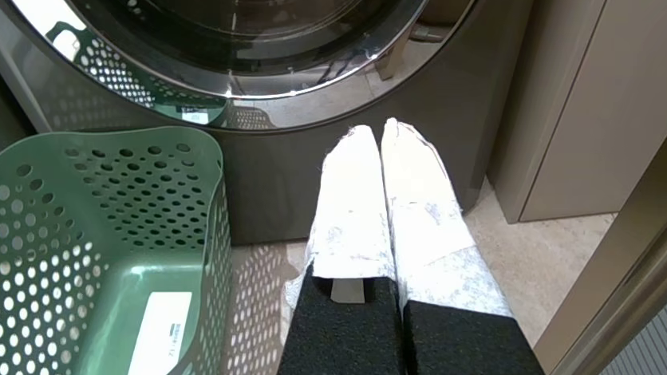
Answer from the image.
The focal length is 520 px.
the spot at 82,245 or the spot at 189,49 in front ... The spot at 189,49
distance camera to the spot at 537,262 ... 84.8 centimetres
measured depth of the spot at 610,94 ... 66.5 centimetres
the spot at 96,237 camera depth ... 79.7 centimetres
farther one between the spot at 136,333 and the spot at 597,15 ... The spot at 136,333
